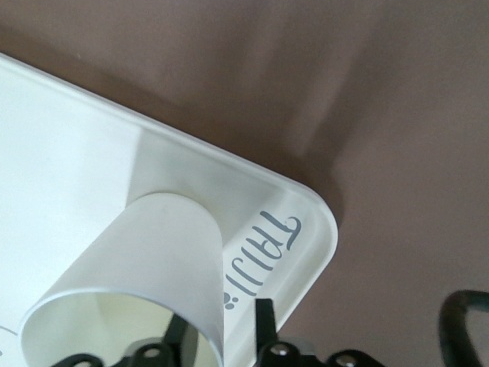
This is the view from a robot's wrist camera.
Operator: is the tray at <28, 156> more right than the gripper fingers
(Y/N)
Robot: N
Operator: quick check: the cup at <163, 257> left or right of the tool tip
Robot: left
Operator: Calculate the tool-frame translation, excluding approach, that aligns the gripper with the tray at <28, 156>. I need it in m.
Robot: left by 0.103 metres, up by 0.067 metres
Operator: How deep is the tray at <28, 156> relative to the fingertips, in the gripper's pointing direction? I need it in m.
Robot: 0.043 metres
